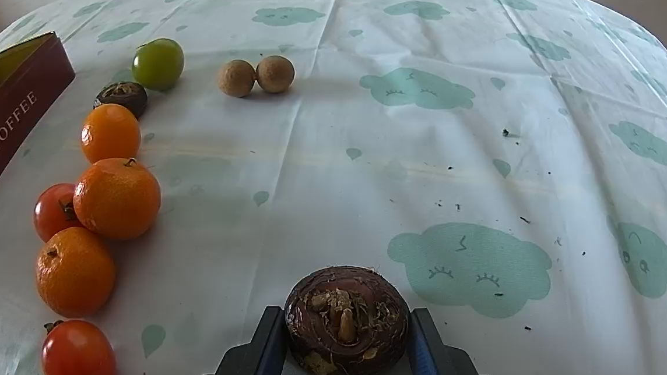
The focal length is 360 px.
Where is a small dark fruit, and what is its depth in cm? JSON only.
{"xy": [344, 317], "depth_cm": 10.0}
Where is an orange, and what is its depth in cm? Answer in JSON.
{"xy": [118, 195], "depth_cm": 12.0}
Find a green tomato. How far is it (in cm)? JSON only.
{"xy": [160, 59], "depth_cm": 18.8}
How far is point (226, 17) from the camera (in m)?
0.274
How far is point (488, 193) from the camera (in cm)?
15.9
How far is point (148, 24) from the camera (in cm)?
28.3
